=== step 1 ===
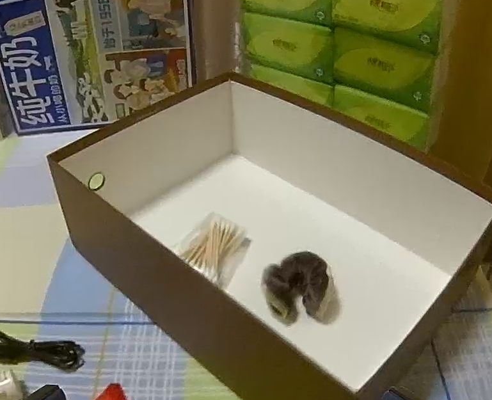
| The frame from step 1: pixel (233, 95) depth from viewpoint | 565 millimetres. |
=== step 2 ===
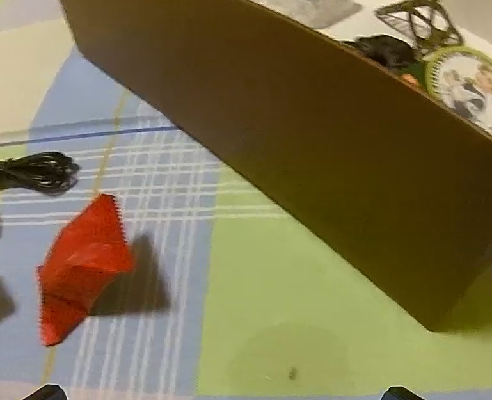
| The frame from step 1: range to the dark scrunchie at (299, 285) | 428 millimetres. |
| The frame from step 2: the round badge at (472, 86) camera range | 270 millimetres. |
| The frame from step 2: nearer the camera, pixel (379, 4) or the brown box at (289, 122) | The brown box at (289, 122). |
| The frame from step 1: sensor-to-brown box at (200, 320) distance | 336 millimetres. |
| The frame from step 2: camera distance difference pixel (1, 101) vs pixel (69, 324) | 136 millimetres. |
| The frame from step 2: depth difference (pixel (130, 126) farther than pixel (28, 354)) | 99 millimetres. |
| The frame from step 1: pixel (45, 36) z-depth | 576 millimetres. |
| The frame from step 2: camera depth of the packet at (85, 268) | 204 millimetres. |
